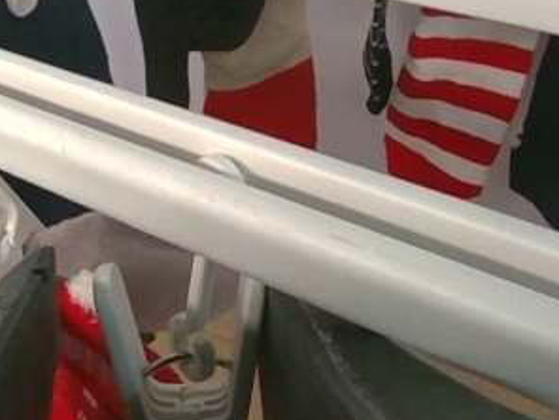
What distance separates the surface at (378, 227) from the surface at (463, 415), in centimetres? approx. 4.4 cm
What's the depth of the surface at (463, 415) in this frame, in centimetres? approx. 8.2 cm
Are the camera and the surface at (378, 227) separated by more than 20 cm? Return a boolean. false
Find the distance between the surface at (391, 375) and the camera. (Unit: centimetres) approx. 9.3 cm
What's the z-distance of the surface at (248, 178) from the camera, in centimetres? approx. 12.8 cm
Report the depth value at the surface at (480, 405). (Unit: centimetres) approx. 8.5 cm
